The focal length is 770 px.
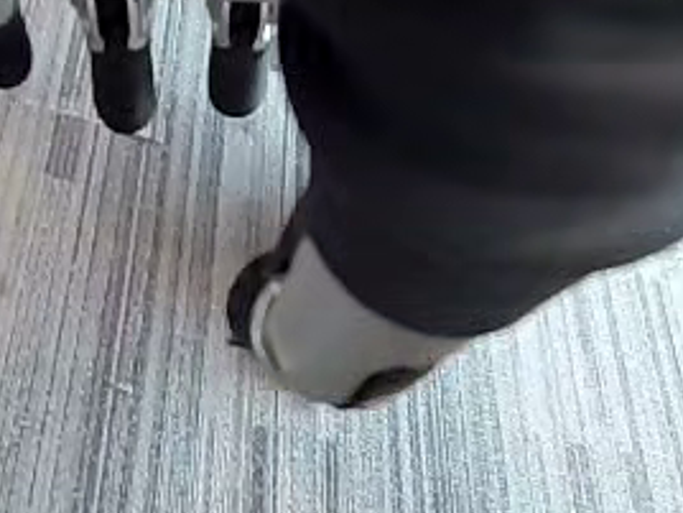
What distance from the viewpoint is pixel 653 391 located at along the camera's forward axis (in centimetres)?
93.2

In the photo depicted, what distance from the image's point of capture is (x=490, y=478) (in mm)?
769

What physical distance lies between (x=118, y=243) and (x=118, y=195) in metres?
0.050

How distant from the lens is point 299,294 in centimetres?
12.3

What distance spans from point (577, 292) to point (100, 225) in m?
0.553

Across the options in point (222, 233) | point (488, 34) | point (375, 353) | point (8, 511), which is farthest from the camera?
point (222, 233)

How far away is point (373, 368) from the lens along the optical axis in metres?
0.130

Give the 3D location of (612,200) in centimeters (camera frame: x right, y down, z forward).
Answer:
(2.1, -0.5, 6.5)

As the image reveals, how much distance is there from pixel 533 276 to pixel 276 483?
61.0 cm

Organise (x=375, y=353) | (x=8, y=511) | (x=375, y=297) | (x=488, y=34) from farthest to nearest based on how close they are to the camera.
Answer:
(x=8, y=511), (x=375, y=353), (x=375, y=297), (x=488, y=34)

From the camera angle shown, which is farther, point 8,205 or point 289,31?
point 8,205

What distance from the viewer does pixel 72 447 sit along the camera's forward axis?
578 mm

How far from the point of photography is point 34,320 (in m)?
0.600

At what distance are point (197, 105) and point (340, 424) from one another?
1.127 ft

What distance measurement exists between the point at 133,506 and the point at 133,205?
0.861ft

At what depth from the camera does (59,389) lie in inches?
23.19

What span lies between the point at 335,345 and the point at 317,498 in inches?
22.53

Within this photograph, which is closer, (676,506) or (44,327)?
(44,327)

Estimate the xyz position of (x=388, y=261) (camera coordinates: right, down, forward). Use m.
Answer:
(0.004, 0.000, 0.077)

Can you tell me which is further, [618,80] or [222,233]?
[222,233]

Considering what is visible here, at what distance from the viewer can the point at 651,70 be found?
5.5cm

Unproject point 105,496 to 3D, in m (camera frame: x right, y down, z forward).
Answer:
(-0.180, 0.183, 0.577)

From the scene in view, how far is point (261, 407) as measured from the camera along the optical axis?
67.3 cm
